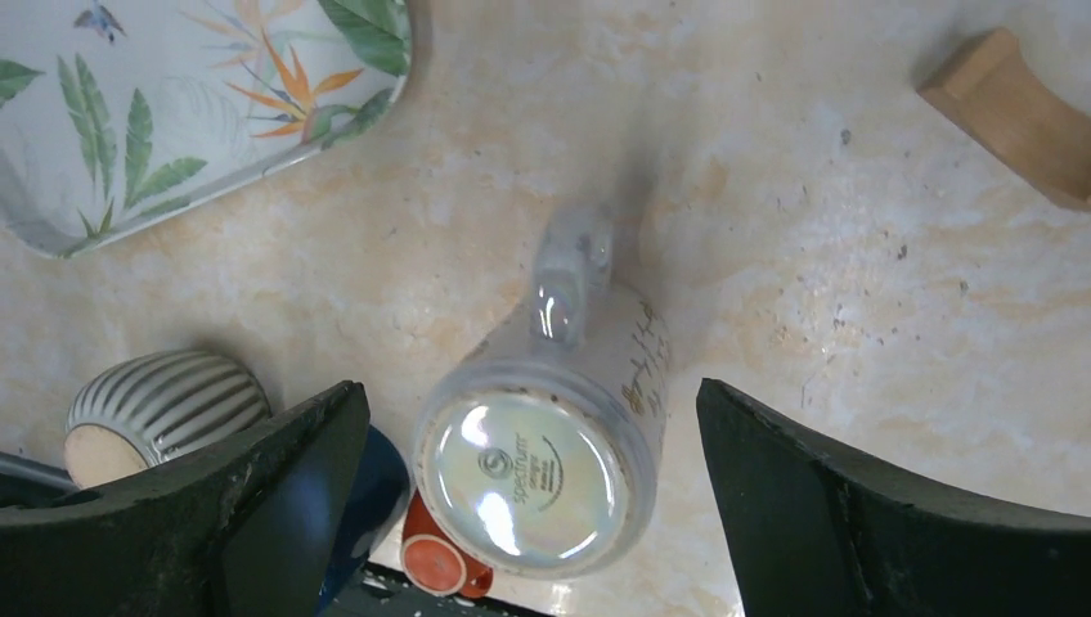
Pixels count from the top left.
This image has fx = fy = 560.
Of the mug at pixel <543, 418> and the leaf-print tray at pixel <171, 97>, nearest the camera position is the mug.
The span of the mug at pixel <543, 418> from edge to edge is 7 centimeters.
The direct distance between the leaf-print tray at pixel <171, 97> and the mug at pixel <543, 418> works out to 29 centimeters.
